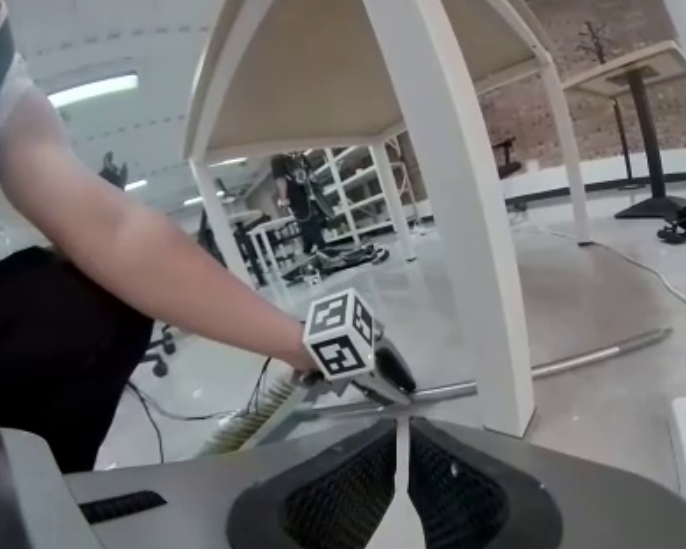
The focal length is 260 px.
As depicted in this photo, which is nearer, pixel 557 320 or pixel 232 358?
pixel 557 320

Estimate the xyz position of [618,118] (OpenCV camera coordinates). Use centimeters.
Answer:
(249.9, -158.2, 148.5)

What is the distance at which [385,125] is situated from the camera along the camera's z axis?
120.3 cm

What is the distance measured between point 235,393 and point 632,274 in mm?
1095

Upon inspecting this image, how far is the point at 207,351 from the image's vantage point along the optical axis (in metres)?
1.179

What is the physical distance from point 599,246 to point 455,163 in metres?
0.928

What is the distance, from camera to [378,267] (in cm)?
161.9

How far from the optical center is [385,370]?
0.386 meters

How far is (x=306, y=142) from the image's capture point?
1126 millimetres

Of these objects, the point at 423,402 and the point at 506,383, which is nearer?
the point at 506,383

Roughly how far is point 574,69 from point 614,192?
1477mm

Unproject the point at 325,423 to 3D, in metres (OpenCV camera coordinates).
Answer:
(-0.039, 0.261, 0.434)

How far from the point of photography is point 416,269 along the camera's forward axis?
1244 mm

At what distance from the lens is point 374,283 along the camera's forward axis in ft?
4.174

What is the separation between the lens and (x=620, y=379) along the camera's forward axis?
0.749 feet

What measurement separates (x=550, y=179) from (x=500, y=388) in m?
3.368

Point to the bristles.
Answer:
(241, 427)

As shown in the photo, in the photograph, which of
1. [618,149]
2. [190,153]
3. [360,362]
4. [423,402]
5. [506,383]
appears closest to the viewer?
[506,383]
